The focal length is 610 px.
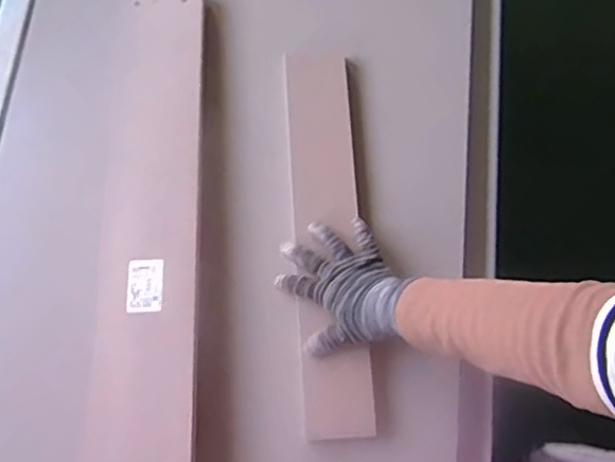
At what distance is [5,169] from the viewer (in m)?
0.777

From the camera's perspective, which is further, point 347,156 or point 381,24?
point 381,24

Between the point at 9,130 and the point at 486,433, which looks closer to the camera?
the point at 486,433

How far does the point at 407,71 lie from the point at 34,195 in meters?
0.855

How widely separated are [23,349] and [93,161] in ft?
0.871

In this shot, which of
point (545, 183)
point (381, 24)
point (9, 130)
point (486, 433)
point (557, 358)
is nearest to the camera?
point (557, 358)

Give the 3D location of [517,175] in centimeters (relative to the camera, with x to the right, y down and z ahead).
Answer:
(58.6, -15.5, 169.1)

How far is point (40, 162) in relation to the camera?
2.625 ft

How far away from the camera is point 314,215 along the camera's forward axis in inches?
29.12

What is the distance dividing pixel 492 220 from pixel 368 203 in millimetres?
159

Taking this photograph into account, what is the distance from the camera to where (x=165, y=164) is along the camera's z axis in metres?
0.879

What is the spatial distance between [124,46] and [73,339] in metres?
0.419

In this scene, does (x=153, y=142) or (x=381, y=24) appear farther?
(x=381, y=24)

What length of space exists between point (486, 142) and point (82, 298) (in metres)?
0.558

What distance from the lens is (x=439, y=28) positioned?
50.63 inches

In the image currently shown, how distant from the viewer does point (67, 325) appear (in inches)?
29.65

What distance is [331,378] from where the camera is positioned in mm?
677

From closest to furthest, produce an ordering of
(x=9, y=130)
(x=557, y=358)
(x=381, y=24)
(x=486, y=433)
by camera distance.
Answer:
(x=557, y=358) → (x=486, y=433) → (x=9, y=130) → (x=381, y=24)

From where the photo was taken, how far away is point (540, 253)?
1.744m

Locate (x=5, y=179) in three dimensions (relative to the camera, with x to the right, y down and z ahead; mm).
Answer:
(-383, -65, 773)

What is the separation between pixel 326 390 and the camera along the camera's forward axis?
0.675 metres

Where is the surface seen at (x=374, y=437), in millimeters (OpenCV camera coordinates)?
(74, 227, 668)

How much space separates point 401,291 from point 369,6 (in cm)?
89.2
